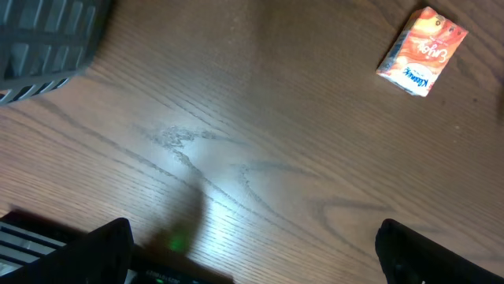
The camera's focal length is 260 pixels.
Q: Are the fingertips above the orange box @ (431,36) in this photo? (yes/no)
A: No
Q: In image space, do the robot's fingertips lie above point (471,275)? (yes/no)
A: Yes
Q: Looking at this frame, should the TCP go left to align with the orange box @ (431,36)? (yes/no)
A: No
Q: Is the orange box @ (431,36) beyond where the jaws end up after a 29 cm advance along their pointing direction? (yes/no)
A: No
